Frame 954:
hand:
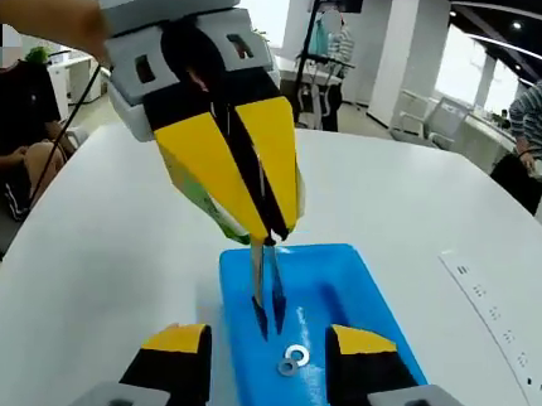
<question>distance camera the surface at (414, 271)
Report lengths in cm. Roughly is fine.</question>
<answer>Approx. 29 cm</answer>
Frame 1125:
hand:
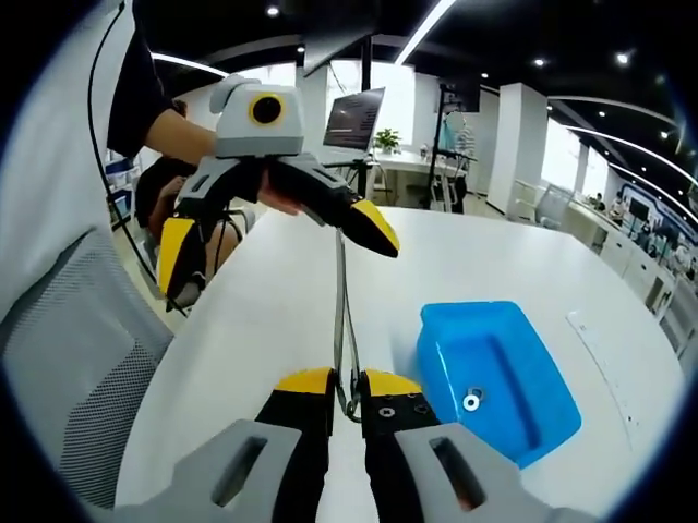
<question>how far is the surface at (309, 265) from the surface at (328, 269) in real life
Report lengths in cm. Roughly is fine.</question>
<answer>Approx. 3 cm</answer>
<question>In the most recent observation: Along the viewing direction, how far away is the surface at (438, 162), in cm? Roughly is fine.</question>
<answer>Approx. 190 cm</answer>
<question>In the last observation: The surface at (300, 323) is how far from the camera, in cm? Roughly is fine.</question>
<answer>Approx. 25 cm</answer>
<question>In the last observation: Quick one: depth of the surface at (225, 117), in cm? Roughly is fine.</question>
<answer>Approx. 13 cm</answer>
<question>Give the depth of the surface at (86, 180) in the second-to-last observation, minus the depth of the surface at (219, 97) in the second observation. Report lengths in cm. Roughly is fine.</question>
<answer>21 cm</answer>
